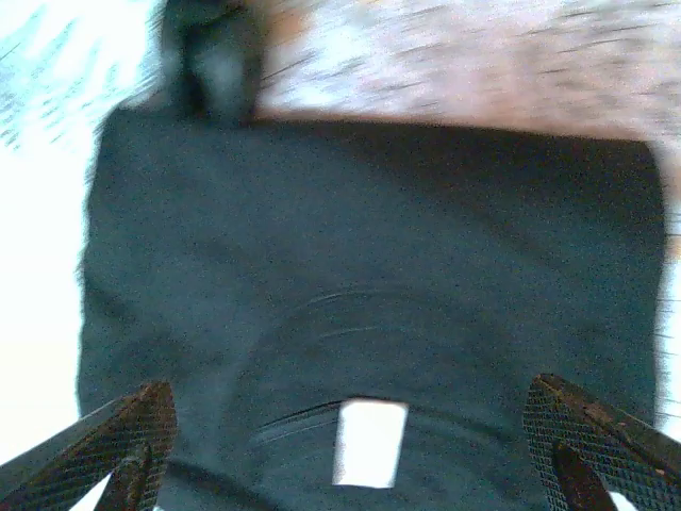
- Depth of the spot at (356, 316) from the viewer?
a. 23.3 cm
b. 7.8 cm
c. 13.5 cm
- a
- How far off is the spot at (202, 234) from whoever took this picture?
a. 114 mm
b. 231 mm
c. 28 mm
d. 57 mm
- b
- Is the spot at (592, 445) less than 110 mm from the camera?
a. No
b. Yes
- b
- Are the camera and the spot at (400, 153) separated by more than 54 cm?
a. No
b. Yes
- a
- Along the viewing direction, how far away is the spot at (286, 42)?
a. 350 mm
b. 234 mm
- b
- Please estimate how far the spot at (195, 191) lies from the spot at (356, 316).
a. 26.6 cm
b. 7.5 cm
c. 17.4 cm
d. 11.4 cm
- d
